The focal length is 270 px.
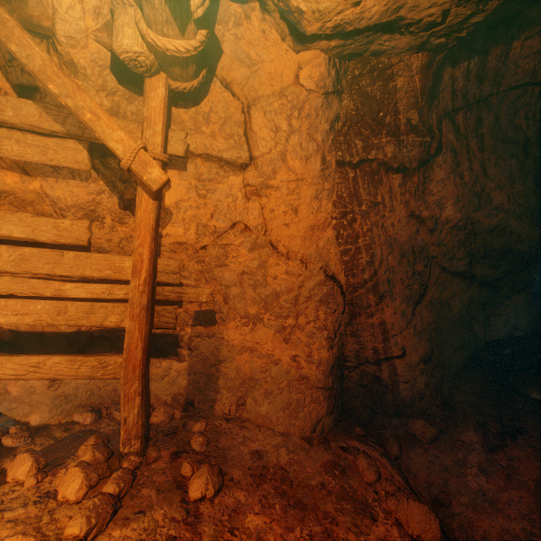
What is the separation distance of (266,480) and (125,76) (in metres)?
4.20

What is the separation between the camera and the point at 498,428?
10.6ft

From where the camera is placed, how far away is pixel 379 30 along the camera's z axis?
261 centimetres

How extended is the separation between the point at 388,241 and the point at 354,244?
52cm

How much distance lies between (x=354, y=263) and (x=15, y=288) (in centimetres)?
359

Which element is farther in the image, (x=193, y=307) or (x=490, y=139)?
(x=490, y=139)

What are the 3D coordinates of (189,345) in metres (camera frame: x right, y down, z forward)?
(-1.03, 0.96, 3.46)

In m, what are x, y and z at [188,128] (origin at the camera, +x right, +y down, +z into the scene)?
(-0.92, -1.58, 3.01)

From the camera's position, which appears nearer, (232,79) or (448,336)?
(232,79)

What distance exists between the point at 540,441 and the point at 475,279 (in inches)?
88.9

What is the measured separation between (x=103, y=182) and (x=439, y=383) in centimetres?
476

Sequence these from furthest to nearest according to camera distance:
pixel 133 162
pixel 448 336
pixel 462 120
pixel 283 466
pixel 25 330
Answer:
1. pixel 448 336
2. pixel 462 120
3. pixel 25 330
4. pixel 283 466
5. pixel 133 162

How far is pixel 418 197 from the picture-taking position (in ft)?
12.0

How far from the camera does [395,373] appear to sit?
3.57 metres

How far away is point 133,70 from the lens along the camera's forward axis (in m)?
2.23

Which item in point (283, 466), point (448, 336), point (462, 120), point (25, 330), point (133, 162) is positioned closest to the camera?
point (133, 162)

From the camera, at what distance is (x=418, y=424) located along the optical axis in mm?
3188

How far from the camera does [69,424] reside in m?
3.24

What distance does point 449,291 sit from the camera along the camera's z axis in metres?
4.23

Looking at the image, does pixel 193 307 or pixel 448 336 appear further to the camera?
pixel 448 336

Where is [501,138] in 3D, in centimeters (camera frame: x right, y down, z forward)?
(328, -187, 383)

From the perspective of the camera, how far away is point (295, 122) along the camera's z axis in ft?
10.1

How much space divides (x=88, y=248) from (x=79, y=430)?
213 centimetres
